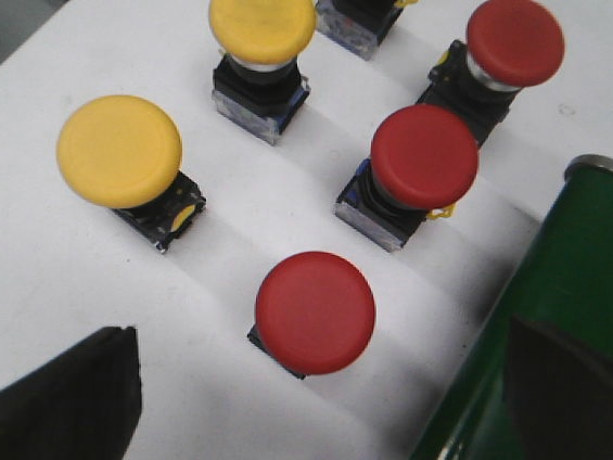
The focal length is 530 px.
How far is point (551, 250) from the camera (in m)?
0.189
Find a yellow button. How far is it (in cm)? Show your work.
Pixel: (119, 143)
Edge pixels: (119, 96), (119, 207)
Span in the image = 207 − 96 = 111 px
Real span ≈ 3.7 cm
Depth = focal length × real span ÷ span in the image = 530 × 3.7 ÷ 111 = 17.7 cm
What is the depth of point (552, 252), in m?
0.188
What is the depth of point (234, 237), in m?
0.244
